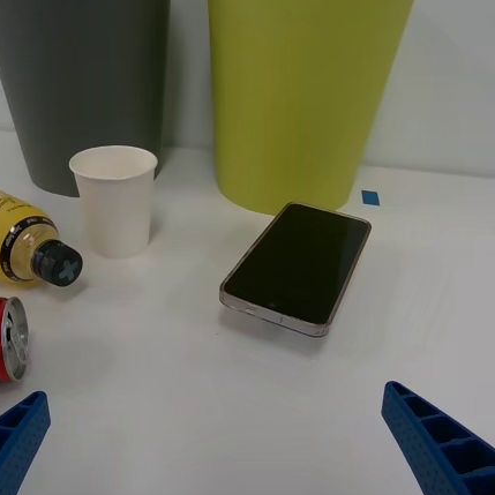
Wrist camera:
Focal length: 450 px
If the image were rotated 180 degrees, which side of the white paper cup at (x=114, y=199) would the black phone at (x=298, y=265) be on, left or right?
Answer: Left
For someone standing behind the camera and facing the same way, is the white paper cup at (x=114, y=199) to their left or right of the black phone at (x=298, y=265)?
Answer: Left
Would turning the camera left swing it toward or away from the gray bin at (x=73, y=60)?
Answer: Toward
